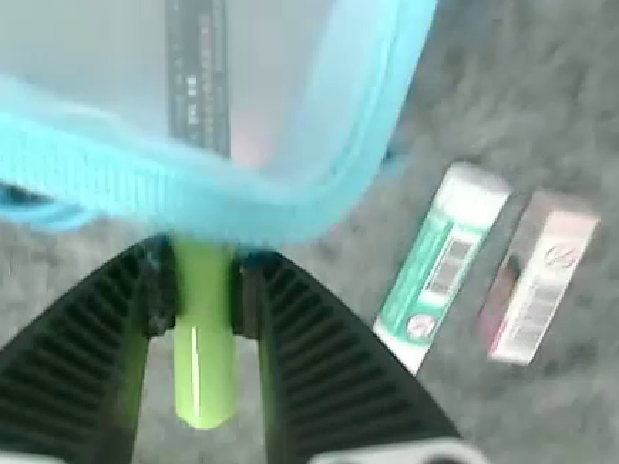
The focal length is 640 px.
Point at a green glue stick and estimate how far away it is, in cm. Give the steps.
Location: (468, 201)
Edges: (410, 251), (463, 278)
Size in pixels = sqrt((463 - 410)**2 + (278 - 251)**2) = 59 px
Actual size ~ 1.8 cm
Depth = focal length * actual size / size in pixels = 640 * 1.8 / 59 = 19.5 cm
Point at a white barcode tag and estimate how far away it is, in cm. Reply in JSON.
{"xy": [446, 275], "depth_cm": 20.4}
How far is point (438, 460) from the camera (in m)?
0.08
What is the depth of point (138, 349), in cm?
10.7
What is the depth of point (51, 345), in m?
0.10
